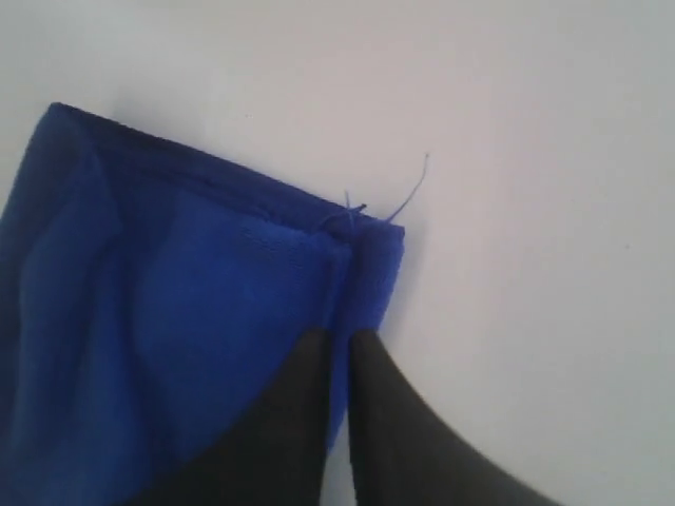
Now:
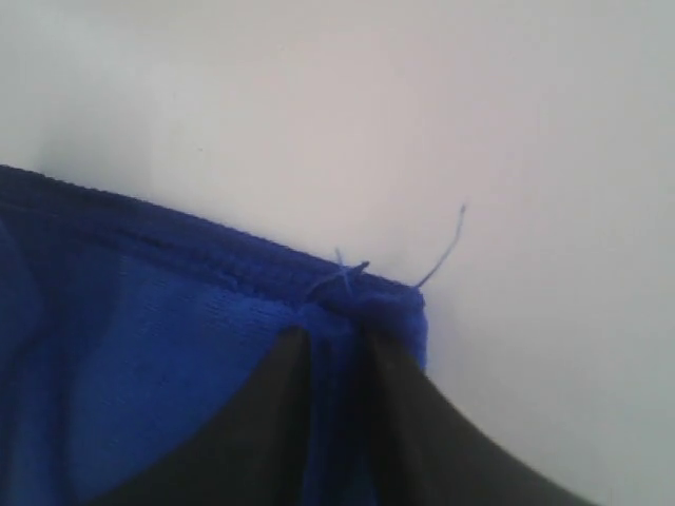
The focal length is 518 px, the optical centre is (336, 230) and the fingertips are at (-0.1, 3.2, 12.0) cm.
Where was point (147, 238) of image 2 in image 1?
[200, 178]
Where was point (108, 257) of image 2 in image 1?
[170, 191]
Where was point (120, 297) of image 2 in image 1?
[178, 217]
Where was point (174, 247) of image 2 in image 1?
[221, 186]
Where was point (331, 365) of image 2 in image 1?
[333, 276]
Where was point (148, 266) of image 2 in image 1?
[201, 195]
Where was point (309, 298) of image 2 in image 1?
[321, 228]
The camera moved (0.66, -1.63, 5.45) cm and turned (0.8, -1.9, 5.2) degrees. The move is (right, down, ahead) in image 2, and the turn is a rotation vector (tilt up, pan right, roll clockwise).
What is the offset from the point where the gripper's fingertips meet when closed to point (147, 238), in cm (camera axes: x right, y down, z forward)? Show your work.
Match in image 1: (200, 178)
Lens distortion: small
With the camera's turn undone = (200, 178) rotated by (-0.8, 1.9, -5.2) degrees = (215, 197)
Shift in x = 215 - 147 = 68 px
Pixels from centre = 215 - 336 = -121 px
Depth = (focal length * move right - pixels from centre * move ahead) / shift = (518 * 0.66 - (-121) * 5.45) / 68 = (341.88 - (-659.45)) / 68 = 1001.33 / 68 = 14.7 cm
Right of the camera = (x - centre x) * depth / focal length = (147 - 336) * 14.7 / 518 = -5.4 cm
Down from the camera = (y - centre y) * depth / focal length = (238 - 230) * 14.7 / 518 = 0.2 cm
Offset = (right, down, depth) - fingertips = (-5.4, 0.2, 14.7) - (-0.1, 3.2, 12.0) = (-5.3, -3.0, 2.7) cm
Between the fingers? no
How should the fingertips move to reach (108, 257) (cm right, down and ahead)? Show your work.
Match in image 1: (170, 191)
Lens distortion: small
With the camera's turn undone = (170, 191) rotated by (-0.8, 1.9, -5.2) degrees = (186, 213)
Shift in x = 186 - 108 = 78 px
Pixels from centre = 186 - 336 = -150 px
Depth = (focal length * move right - pixels from centre * move ahead) / shift = (518 * 0.66 - (-150) * 5.45) / 78 = (341.88 - (-817.5)) / 78 = 1159.38 / 78 = 14.9 cm
Right of the camera = (x - centre x) * depth / focal length = (108 - 336) * 14.9 / 518 = -6.6 cm
Down from the camera = (y - centre y) * depth / focal length = (257 - 230) * 14.9 / 518 = 0.8 cm
Offset = (right, down, depth) - fingertips = (-6.6, 0.8, 14.9) - (-0.1, 3.2, 12.0) = (-6.5, -2.4, 2.9) cm
Between the fingers? no
